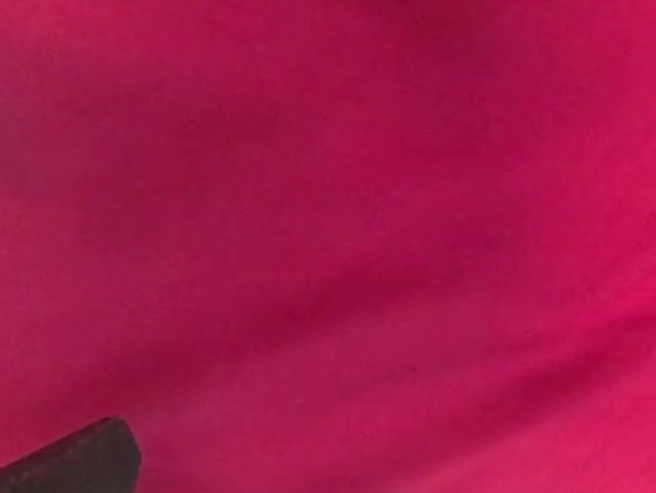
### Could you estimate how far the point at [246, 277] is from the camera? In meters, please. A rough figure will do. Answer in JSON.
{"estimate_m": 0.19}

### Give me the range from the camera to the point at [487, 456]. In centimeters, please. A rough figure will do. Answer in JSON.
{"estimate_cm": 23}

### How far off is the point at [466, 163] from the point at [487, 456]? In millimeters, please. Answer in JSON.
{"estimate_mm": 82}

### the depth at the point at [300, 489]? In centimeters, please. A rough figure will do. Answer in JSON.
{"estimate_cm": 22}

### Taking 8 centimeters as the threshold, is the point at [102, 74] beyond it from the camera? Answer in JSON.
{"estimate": true}

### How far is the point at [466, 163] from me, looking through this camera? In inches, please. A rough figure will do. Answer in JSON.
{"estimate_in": 8}

